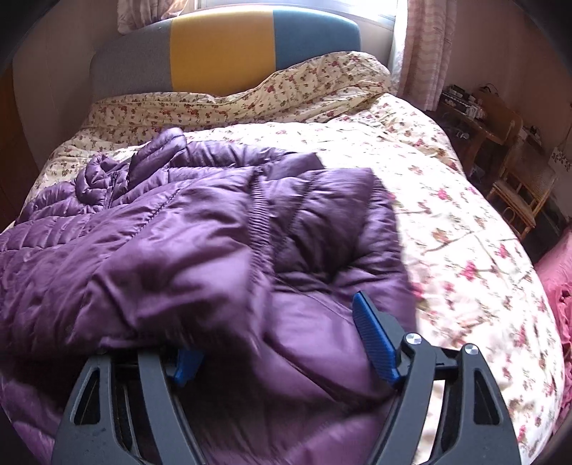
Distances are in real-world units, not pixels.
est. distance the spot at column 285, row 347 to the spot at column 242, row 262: 1.6 inches
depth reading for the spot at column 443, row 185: 10.2 inches
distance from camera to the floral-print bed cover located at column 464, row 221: 8.5 inches
